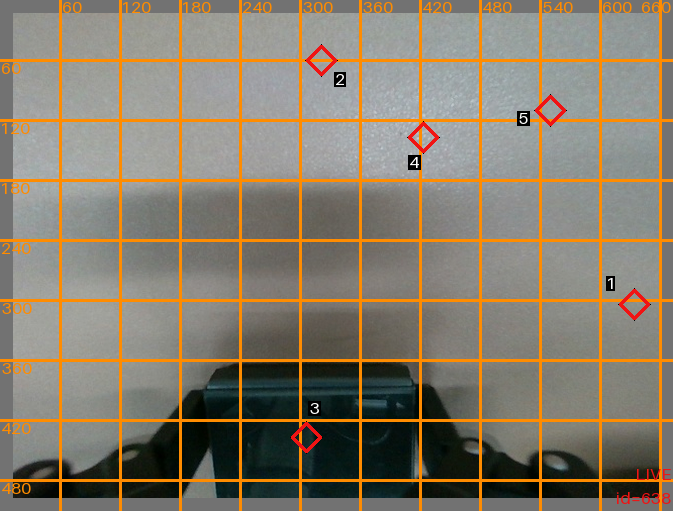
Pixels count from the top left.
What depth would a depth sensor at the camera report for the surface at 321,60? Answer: 0.124 meters
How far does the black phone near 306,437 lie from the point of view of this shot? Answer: 0.132 meters
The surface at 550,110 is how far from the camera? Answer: 0.125 meters
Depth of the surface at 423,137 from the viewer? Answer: 0.128 meters
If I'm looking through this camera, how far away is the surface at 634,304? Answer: 0.137 meters
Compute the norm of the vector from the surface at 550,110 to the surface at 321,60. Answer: 0.075 meters
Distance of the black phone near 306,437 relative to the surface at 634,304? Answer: 0.124 meters
